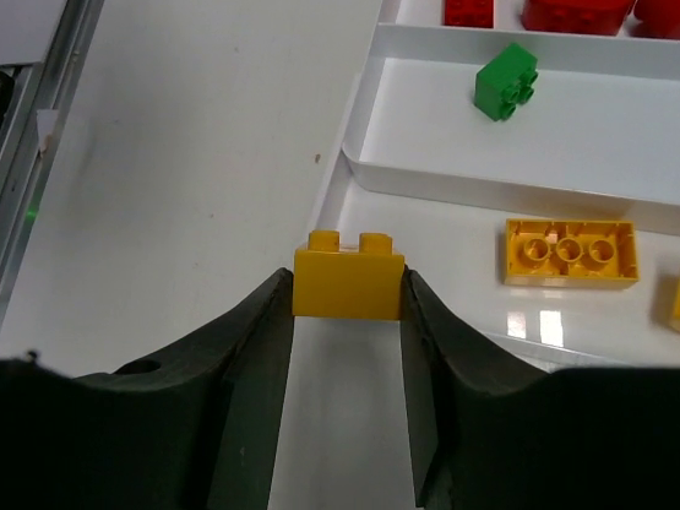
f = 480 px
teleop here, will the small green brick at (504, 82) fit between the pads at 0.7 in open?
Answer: No.
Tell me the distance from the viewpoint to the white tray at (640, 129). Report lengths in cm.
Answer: 28.4 cm.
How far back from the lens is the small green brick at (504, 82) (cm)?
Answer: 27.5 cm.
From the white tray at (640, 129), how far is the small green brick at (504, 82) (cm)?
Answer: 8.8 cm.
